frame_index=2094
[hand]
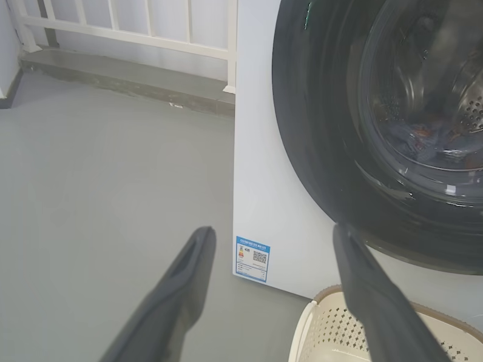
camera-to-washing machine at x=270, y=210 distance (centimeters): 48
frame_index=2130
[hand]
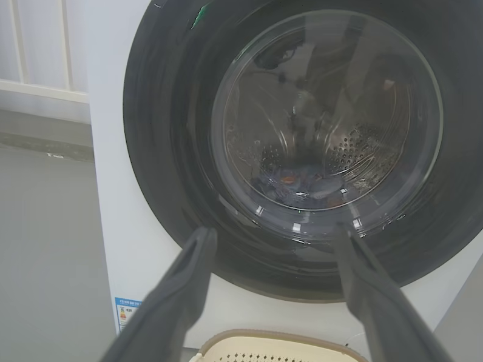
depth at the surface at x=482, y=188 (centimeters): 33
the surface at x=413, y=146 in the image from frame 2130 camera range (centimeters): 36
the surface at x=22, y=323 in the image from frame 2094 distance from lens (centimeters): 55
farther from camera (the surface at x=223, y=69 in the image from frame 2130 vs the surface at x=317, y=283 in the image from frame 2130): surface at x=317, y=283 in the image from frame 2130
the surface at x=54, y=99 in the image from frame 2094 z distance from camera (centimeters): 132
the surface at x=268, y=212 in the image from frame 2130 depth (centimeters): 43
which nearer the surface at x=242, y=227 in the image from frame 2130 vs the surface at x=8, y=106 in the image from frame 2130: surface at x=242, y=227 in the image from frame 2130
